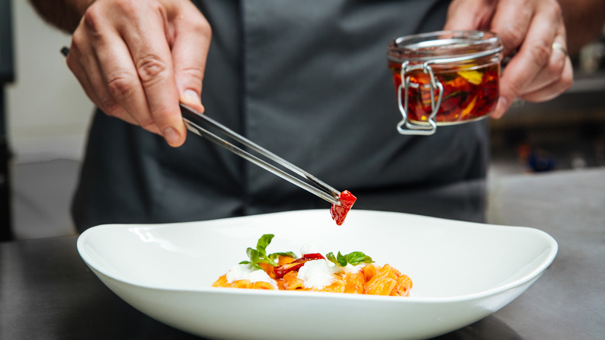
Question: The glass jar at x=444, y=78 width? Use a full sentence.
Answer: The real-world width of the glass jar at x=444, y=78 is close to 0.079 m.

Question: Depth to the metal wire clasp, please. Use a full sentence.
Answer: The estimated depth of the metal wire clasp from the camera is 0.664 m.

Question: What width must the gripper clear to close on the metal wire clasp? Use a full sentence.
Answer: The physical width of the metal wire clasp comes out to 0.031 m.

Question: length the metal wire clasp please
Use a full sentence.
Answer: The length of the metal wire clasp is about 0.051 m.

